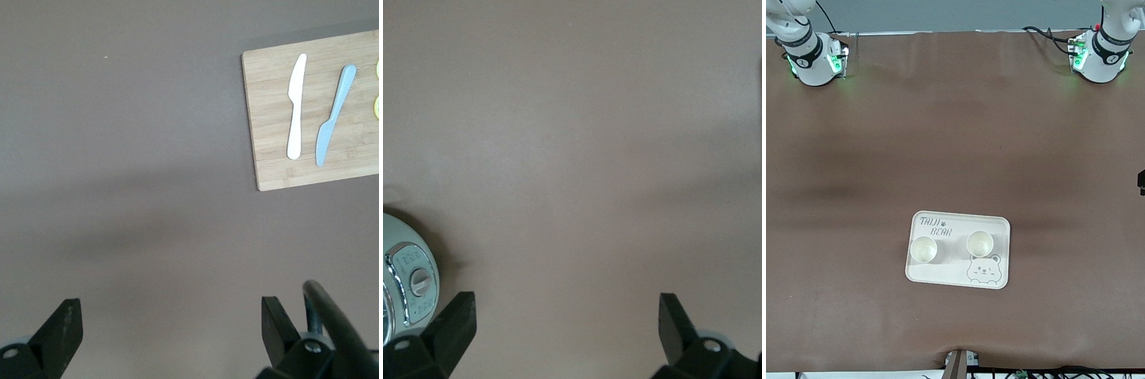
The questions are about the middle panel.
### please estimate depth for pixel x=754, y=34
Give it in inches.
around 17.8 inches

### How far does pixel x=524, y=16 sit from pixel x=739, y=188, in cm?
around 43.2 centimetres

